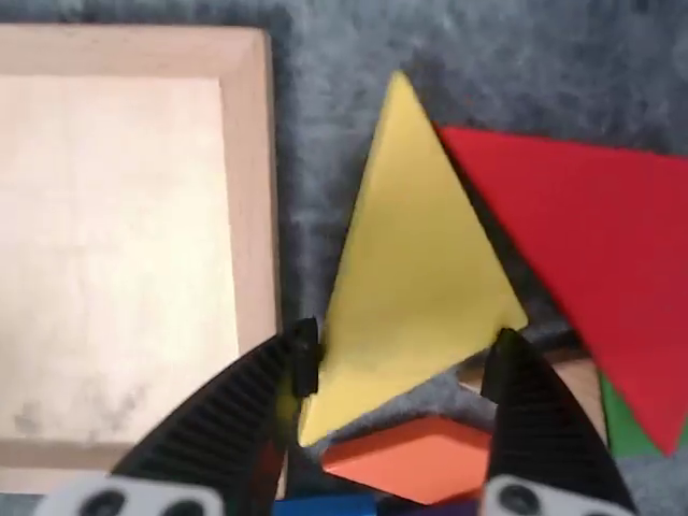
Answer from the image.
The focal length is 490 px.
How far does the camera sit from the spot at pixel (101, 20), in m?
0.106 meters
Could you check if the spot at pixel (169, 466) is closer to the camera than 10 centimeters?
Yes
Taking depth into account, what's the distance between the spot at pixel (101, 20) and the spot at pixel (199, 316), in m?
0.072 meters
